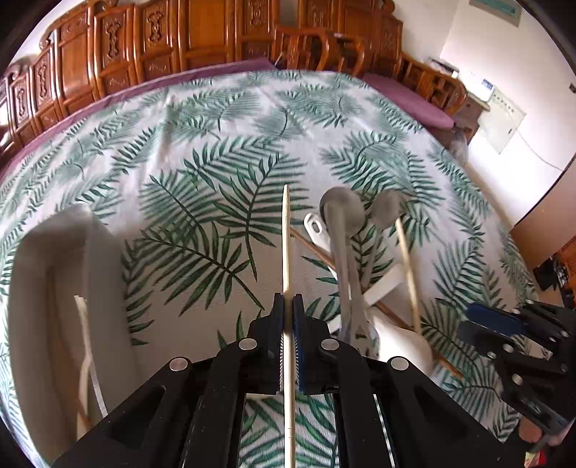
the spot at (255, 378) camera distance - 66 mm
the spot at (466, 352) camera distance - 139 mm
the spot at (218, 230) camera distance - 183 mm
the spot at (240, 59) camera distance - 825 mm
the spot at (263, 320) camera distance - 95 mm
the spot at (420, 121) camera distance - 733 mm
